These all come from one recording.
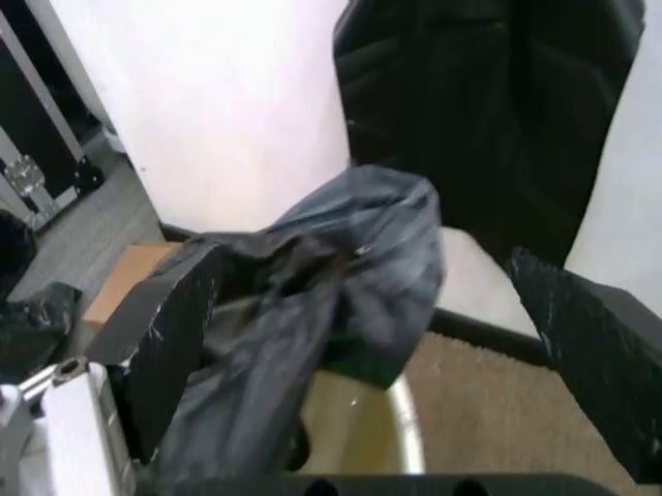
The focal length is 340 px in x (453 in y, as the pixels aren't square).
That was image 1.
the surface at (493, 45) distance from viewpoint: 35.3 cm
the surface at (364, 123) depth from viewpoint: 42.8 cm
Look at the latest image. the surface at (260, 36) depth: 49.2 cm
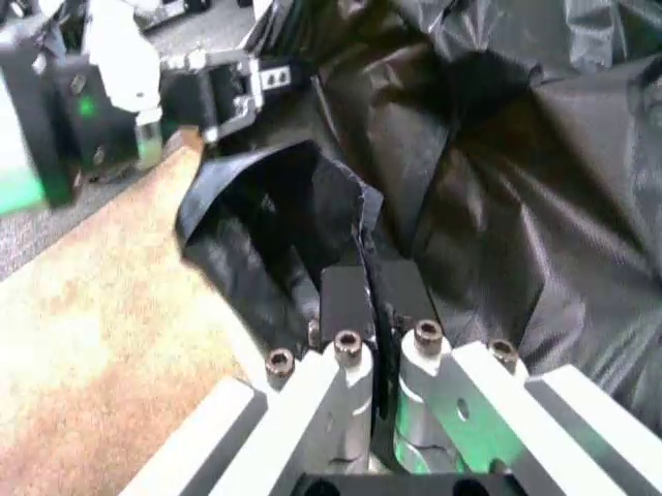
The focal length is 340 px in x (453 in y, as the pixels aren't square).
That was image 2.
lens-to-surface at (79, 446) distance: 49.1 cm
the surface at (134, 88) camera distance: 17.9 cm
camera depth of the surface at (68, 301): 61.4 cm
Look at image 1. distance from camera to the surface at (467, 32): 35.7 cm
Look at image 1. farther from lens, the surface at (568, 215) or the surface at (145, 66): the surface at (145, 66)
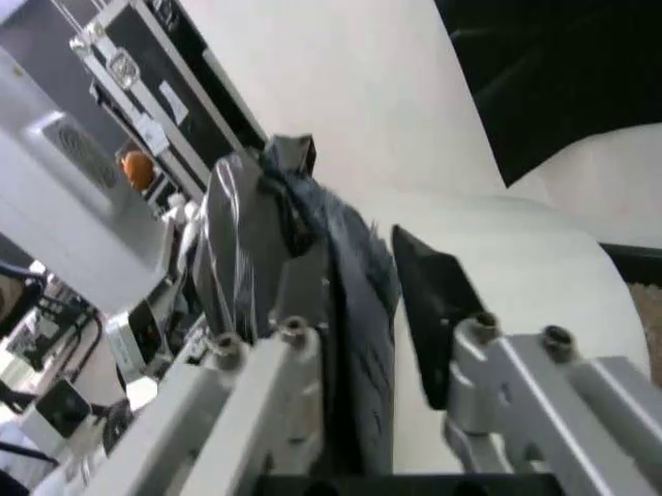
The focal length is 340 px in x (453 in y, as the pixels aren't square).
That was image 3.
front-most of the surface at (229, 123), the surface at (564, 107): the surface at (564, 107)
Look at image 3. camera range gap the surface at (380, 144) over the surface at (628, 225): 21.1 cm
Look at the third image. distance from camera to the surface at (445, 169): 59.5 cm
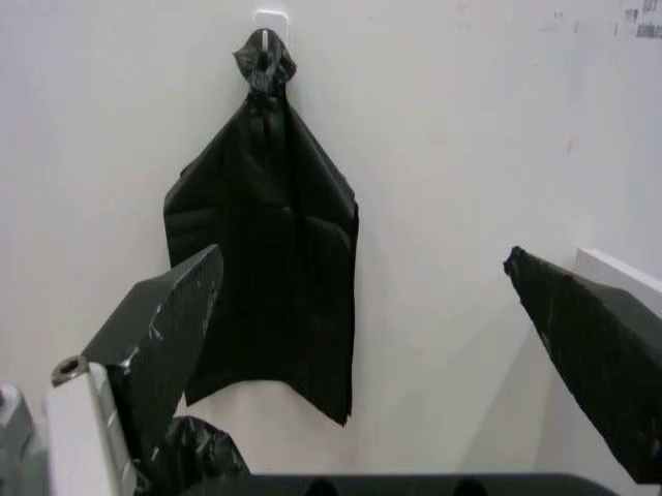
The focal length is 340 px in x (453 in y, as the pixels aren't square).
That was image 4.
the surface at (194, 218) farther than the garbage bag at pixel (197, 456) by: 11.4 cm
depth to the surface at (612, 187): 51.1 cm
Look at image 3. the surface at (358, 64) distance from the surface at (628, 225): 43.0 cm
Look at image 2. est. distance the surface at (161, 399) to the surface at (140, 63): 44.8 cm
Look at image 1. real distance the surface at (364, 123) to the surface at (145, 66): 46.6 cm
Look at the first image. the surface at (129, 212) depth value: 108.8 cm
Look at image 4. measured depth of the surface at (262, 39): 45.6 cm
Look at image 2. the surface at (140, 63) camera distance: 18.1 cm
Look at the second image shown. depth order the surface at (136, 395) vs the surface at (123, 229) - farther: the surface at (123, 229)
